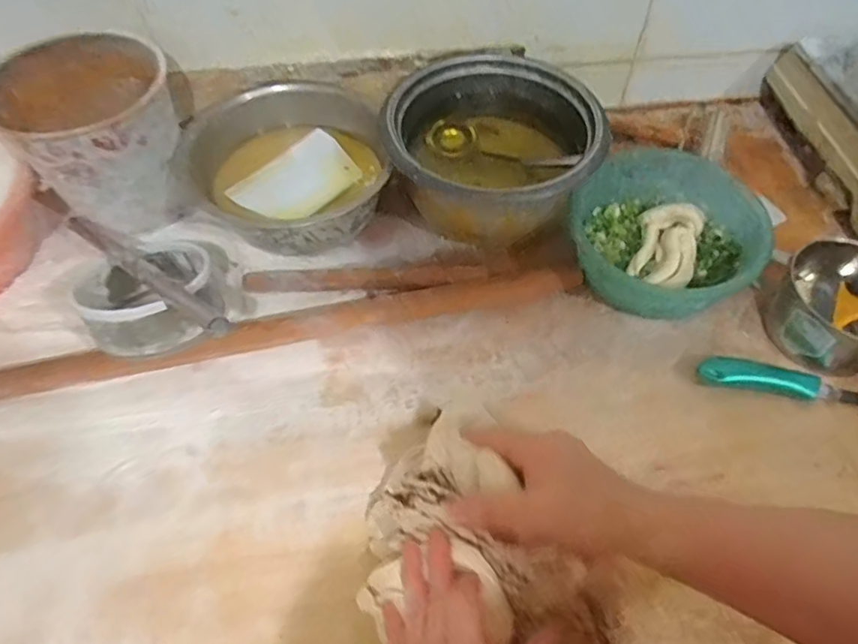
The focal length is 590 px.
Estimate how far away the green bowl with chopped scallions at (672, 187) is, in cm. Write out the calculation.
Edges: (569, 230), (773, 230)
Actual size ~ 23.0 cm
Size in the image = 773 - 569 = 204 px
Distance from the camera = focal length * actual size / size in the image = 590 * 23.0 / 204 = 66.5 cm
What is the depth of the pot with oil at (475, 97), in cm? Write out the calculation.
Edges: (382, 142), (611, 142)
Actual size ~ 27.2 cm
Size in the image = 611 - 382 = 229 px
Distance from the camera = focal length * actual size / size in the image = 590 * 27.2 / 229 = 70.1 cm
